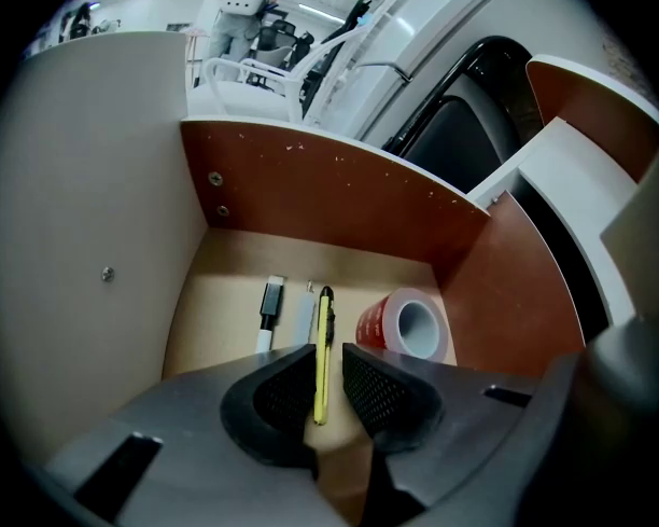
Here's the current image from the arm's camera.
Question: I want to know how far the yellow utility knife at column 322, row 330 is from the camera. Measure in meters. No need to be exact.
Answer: Approximately 0.12 m.

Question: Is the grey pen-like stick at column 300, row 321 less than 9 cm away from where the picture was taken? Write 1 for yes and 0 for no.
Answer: 0

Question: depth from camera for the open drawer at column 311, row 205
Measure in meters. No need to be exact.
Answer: The camera is 0.13 m from the open drawer at column 311, row 205.

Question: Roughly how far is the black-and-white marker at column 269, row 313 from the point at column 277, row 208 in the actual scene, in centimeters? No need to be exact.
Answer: The distance is about 9 cm.

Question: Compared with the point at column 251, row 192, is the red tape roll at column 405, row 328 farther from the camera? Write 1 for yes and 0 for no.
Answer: 1

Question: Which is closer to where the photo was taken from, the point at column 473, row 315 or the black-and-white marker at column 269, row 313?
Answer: The black-and-white marker at column 269, row 313 is nearer.

